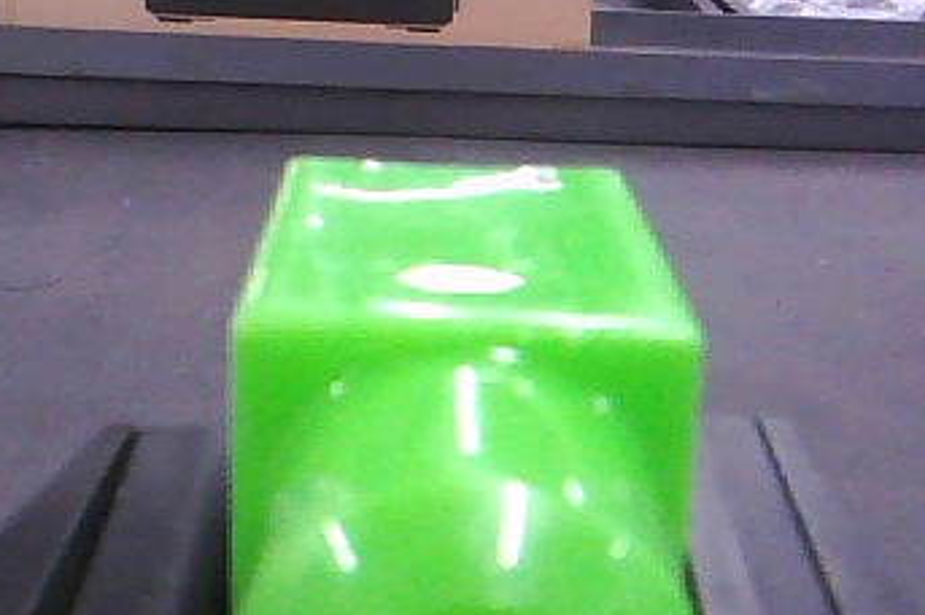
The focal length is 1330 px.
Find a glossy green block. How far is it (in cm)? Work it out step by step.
Position in the image: (467, 352)
Opposite edges: (233, 497), (689, 497)
Span in the image = 689 − 233 = 456 px
True span ≈ 3.1 cm
Depth = focal length × true span / span in the image = 1330 × 3.1 / 456 = 9.0 cm
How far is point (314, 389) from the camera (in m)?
0.090
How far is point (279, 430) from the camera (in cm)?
9.0
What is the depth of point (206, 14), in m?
0.999
